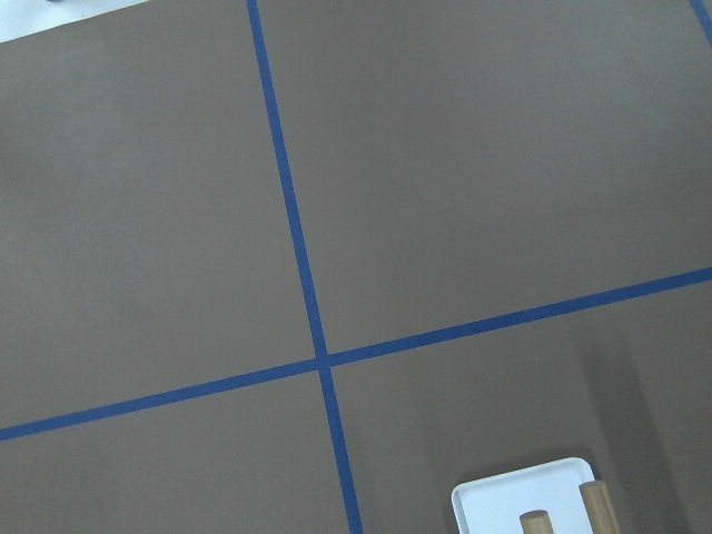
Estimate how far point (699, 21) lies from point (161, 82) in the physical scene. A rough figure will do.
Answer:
50 centimetres
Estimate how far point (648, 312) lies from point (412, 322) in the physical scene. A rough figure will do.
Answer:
19 centimetres
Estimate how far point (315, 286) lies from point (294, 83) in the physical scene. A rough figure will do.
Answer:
20 centimetres
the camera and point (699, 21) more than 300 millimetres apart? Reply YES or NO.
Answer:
YES
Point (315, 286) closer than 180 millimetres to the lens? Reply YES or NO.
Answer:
NO
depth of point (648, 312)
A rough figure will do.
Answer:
41 centimetres
